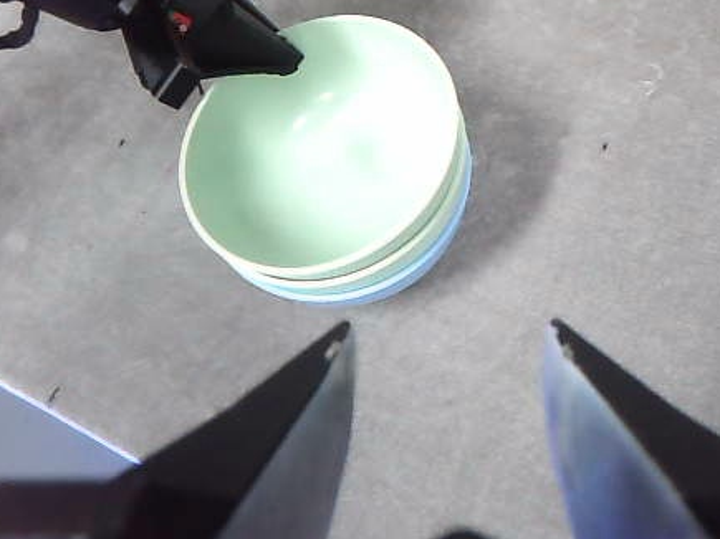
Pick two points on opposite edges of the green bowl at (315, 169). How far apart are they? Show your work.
Physical span ≈ 13.8 cm
Edge pixels: (207, 242), (441, 61)
Span in pixels = √((441 - 207)² + (242 - 61)²) = 296 px
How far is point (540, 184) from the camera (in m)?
0.414
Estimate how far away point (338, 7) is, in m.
0.499
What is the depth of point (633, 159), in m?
0.410
